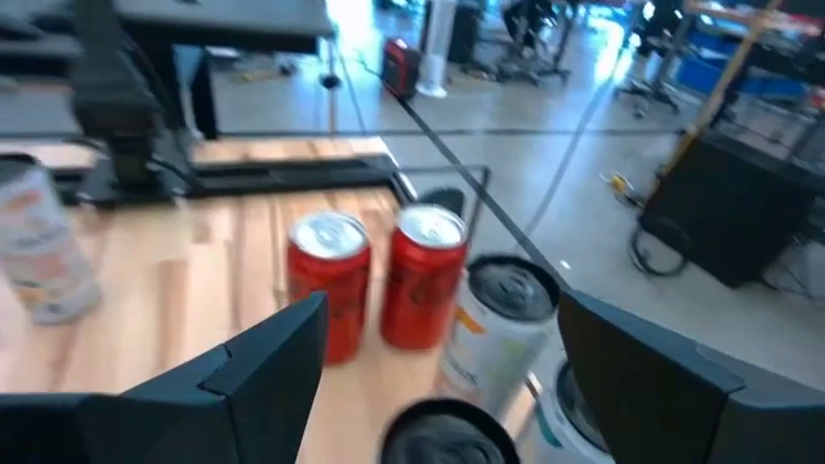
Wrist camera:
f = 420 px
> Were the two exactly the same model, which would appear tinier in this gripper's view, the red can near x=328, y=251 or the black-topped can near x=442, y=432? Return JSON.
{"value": "the red can"}
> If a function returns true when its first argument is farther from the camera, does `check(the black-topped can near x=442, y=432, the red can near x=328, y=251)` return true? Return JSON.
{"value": "no"}
